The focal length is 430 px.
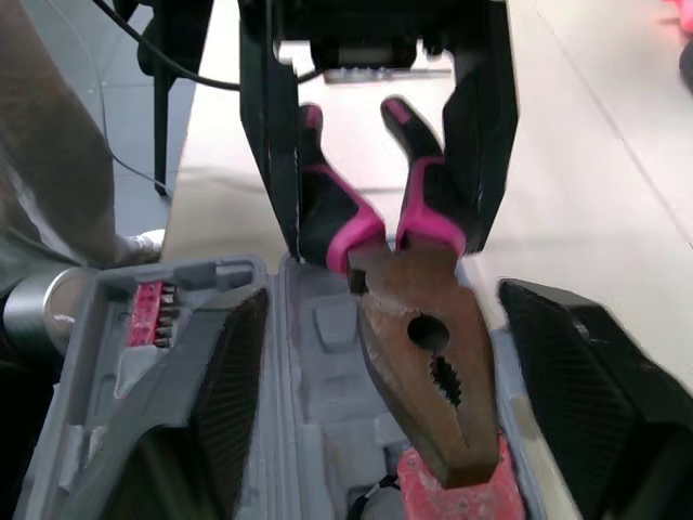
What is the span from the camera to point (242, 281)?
282mm

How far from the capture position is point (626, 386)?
2.41 inches

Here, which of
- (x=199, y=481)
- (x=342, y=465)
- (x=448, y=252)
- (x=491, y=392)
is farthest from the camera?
(x=342, y=465)

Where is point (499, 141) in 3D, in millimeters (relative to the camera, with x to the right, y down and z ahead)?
(40, -32, 114)

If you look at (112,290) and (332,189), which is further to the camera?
(112,290)

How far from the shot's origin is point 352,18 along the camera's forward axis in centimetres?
12.7

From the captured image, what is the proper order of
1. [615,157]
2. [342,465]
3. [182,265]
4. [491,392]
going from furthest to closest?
[615,157] → [182,265] → [342,465] → [491,392]

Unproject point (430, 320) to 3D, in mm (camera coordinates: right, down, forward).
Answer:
(18, 13, 94)

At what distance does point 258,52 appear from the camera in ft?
0.392

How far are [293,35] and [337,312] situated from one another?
0.568 ft

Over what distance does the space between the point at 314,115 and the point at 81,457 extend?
216 millimetres

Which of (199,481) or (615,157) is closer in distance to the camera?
(199,481)

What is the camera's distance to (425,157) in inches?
5.26

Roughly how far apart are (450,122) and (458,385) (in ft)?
0.266

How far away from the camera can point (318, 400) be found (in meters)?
0.241

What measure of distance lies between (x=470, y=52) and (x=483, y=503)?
200 millimetres

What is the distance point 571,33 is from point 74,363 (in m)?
0.553

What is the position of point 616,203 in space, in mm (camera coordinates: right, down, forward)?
(210, -45, 332)

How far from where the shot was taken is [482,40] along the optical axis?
117mm

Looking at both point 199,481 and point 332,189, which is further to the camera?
point 332,189

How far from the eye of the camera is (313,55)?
0.143m

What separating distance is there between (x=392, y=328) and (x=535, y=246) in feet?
0.823

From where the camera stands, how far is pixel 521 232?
31.5cm
